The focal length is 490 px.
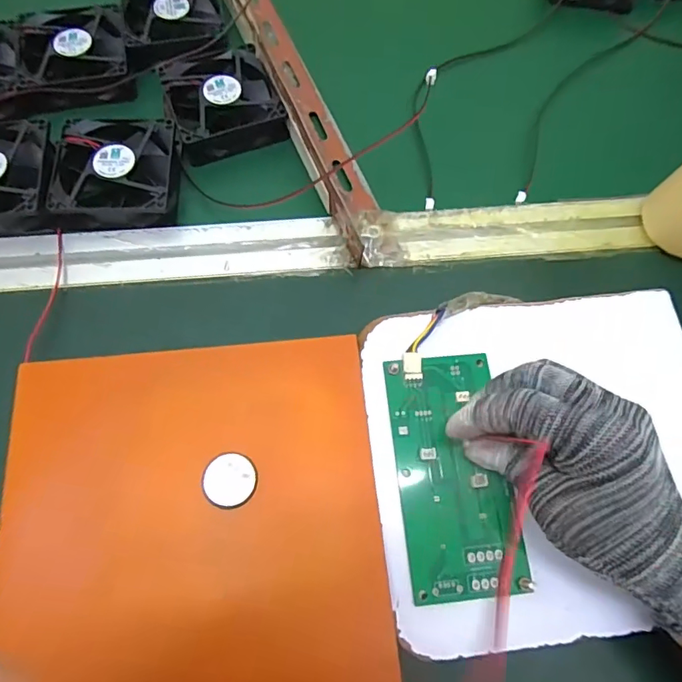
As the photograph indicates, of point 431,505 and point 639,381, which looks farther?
point 639,381

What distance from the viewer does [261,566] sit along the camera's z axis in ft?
0.863

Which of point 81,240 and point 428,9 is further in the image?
point 428,9

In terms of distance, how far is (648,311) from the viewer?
0.323 metres

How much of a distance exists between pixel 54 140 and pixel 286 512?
0.302 m

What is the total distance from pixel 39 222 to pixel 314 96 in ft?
0.747

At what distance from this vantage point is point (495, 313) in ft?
1.054

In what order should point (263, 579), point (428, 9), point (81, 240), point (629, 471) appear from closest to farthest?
point (629, 471) → point (263, 579) → point (81, 240) → point (428, 9)

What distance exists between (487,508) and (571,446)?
0.239ft

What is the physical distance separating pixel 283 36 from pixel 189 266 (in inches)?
9.03

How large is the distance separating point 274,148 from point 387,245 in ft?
0.416

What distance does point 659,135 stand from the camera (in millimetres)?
471

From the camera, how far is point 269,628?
0.830 feet

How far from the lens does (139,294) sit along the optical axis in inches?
13.11

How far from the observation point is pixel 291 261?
34.9cm

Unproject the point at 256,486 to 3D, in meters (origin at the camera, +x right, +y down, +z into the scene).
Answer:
(-0.047, 0.081, 0.274)

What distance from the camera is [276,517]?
27.1 cm

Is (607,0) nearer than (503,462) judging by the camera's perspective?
No

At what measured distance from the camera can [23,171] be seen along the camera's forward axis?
340mm

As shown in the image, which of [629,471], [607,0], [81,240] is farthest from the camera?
[607,0]

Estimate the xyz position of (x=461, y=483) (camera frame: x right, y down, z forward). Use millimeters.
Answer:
(69, 81, 281)

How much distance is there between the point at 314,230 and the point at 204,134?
10.5 cm

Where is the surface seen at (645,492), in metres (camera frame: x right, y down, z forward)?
(0.134, 0.067, 0.217)
